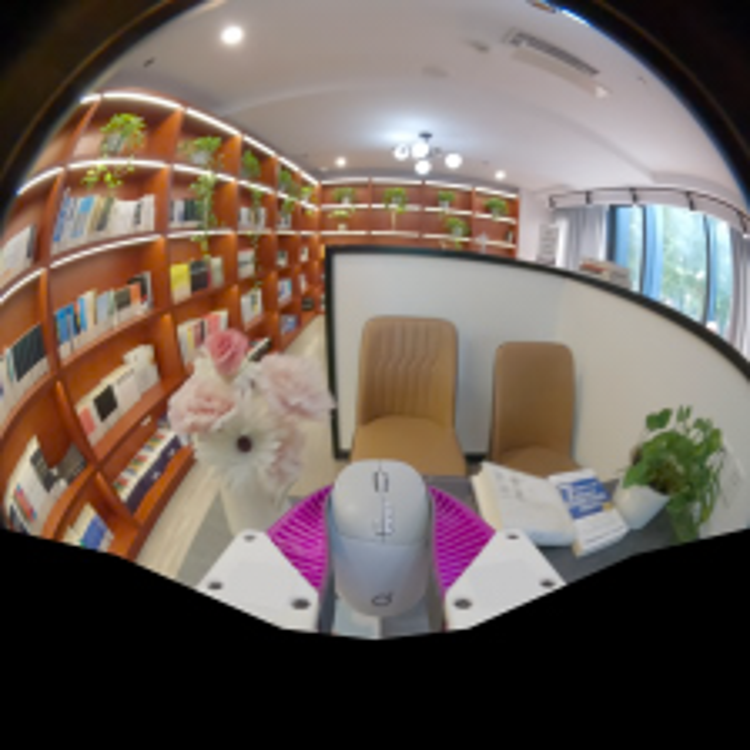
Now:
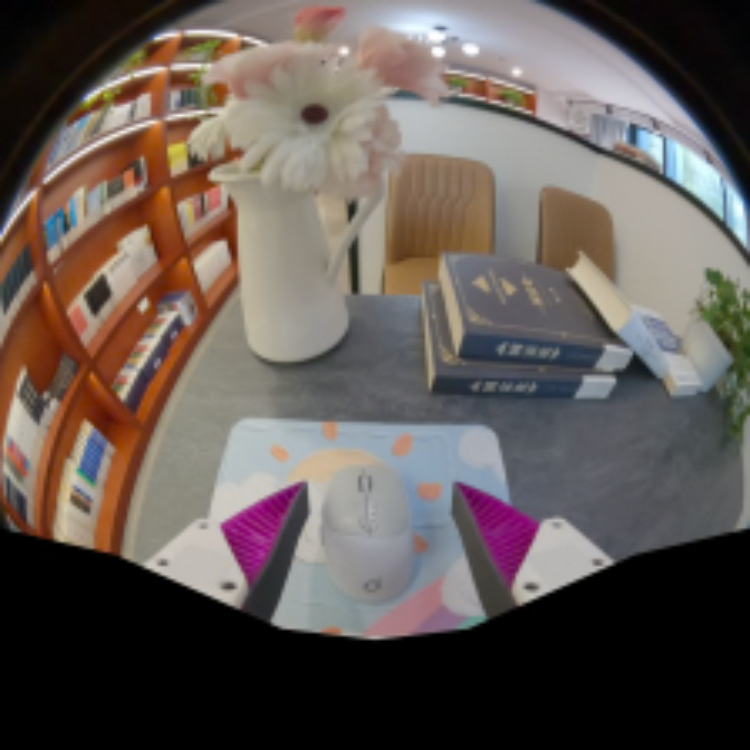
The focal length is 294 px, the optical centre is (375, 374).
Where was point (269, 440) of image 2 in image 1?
hidden
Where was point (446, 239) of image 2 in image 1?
[413, 397]
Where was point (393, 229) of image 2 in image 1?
[364, 391]
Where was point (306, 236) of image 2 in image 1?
[259, 486]
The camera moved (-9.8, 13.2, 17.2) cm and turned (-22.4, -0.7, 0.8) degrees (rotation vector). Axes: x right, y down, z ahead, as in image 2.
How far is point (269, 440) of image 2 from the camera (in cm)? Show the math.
In image 1: hidden, so can't triangulate
Depth ≈ 25.3 cm
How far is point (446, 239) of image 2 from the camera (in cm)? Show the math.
In image 1: (413, 397)
Lens distortion: too large to triangulate
Depth ≈ 103.1 cm
